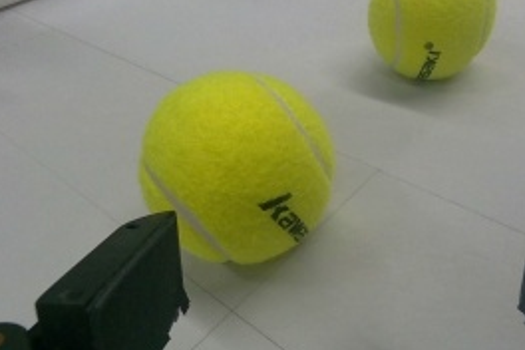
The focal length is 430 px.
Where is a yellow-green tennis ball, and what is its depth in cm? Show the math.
Location: (430, 10)
Opposite edges: (370, 27), (490, 27)
Size in the image = 490 − 370 = 120 px
Real size ≈ 6.0 cm
Distance = focal length × real size / size in the image = 430 × 6.0 / 120 = 21.5 cm
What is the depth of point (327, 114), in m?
0.23
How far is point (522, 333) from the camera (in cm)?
14.0
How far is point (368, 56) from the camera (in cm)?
27.6
